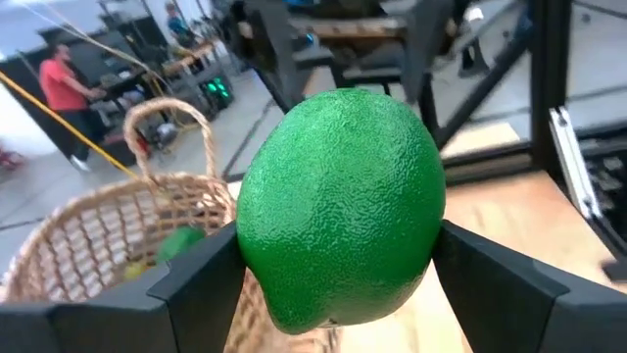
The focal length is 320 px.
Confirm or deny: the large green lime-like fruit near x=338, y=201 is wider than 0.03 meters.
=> Yes
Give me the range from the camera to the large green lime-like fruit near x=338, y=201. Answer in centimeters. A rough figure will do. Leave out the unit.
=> 8
